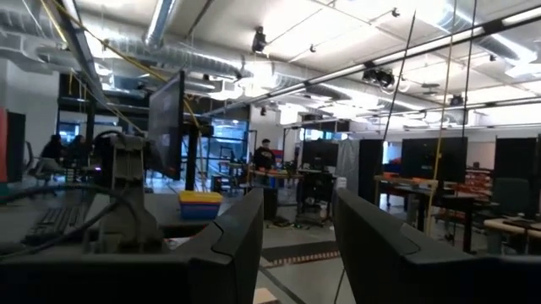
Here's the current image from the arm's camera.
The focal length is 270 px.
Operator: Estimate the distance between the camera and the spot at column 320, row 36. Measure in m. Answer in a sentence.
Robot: The camera is 4.01 m from the spot at column 320, row 36.
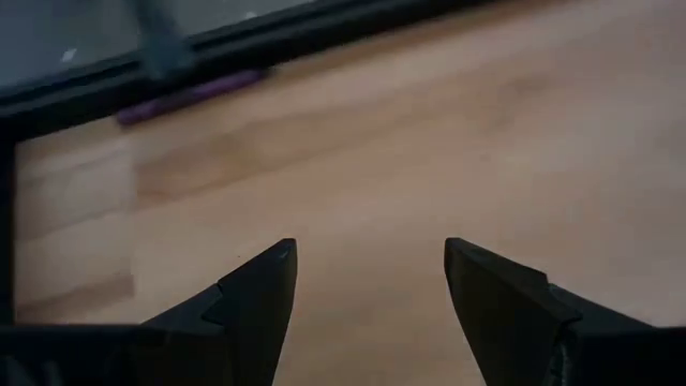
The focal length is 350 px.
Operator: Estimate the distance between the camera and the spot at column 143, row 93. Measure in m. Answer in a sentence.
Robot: The camera is 0.19 m from the spot at column 143, row 93.
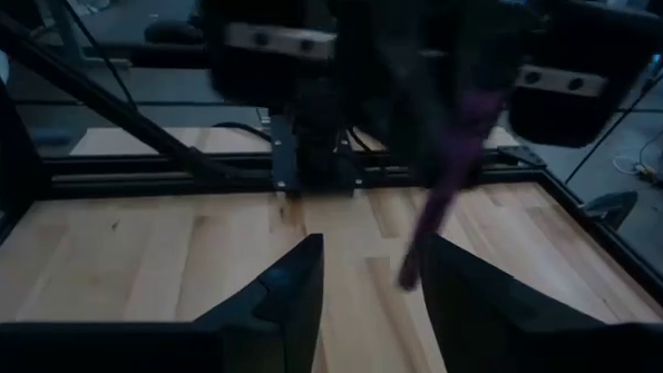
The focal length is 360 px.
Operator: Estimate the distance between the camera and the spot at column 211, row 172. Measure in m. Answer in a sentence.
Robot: The camera is 0.48 m from the spot at column 211, row 172.
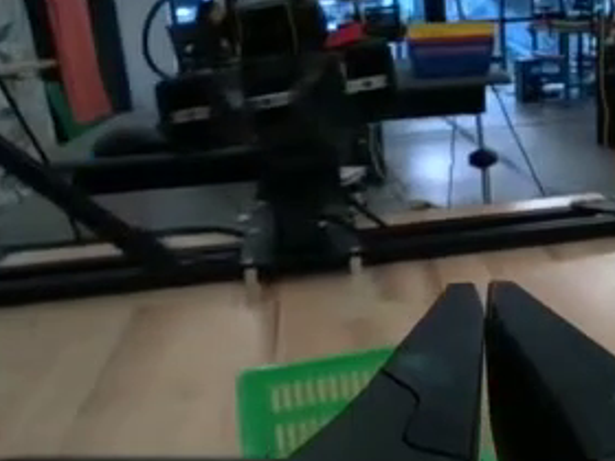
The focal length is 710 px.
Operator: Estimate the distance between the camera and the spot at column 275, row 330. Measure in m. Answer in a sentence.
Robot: The camera is 0.63 m from the spot at column 275, row 330.
